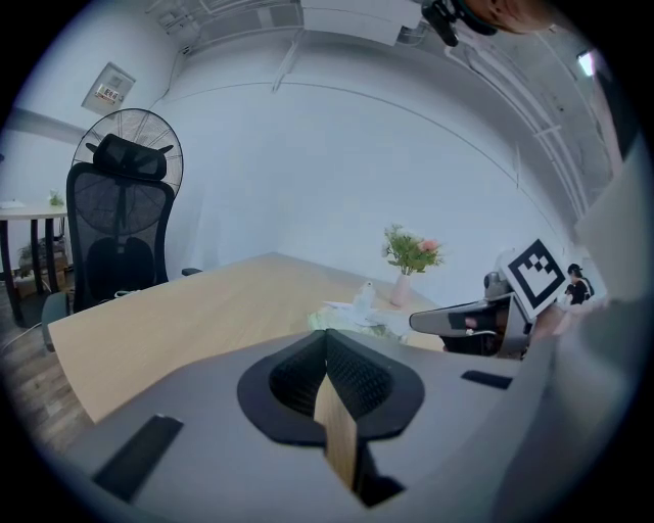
(1) The spot at (374, 184) is how far from the camera? Give it in inches. Roughly is fine. Number only.
Solution: 37
(2) What distance is there between the spot at (386, 283) and the spot at (374, 184)? Give it in inches. Roughly is fine. Number only.
Solution: 26
(3) What's the z-distance of the spot at (313, 233) from the camera? Give it in inches. Roughly is fine. Number only.
Solution: 38
(4) What's the distance to the spot at (386, 283) from the camera position? Give it in inches. Roughly is fine. Number only.
Solution: 37
